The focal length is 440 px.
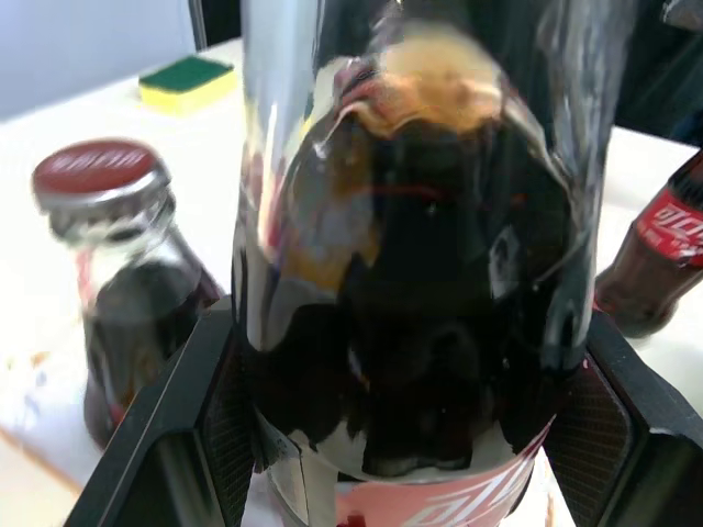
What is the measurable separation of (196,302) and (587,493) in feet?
0.387

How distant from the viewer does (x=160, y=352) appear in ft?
0.456

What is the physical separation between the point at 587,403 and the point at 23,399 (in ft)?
0.969

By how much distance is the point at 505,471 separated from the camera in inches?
2.49

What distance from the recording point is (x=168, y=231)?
0.130 meters

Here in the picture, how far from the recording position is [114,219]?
0.112 meters

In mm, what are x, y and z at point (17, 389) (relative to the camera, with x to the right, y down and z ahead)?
(-197, 73, 252)

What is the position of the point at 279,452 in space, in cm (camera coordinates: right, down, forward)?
(-1.1, 2.9, 6.6)

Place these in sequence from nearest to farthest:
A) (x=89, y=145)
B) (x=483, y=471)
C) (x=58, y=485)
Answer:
(x=483, y=471), (x=89, y=145), (x=58, y=485)

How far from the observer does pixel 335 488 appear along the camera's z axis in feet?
0.204

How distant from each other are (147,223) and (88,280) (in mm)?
25

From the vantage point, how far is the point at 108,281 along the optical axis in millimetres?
124

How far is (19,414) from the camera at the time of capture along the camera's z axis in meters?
0.241

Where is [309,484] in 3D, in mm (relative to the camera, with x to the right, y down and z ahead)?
(-6, 33, 65)

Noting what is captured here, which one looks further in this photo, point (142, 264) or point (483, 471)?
point (142, 264)

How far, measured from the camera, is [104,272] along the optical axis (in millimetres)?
122

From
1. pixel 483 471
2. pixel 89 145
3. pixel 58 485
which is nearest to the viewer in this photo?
pixel 483 471

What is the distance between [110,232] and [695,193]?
0.304m

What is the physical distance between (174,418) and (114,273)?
0.081 m

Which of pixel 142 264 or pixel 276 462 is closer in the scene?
pixel 276 462

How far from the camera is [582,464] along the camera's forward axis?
0.067 metres

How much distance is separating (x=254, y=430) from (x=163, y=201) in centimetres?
7.6

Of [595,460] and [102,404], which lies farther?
[102,404]
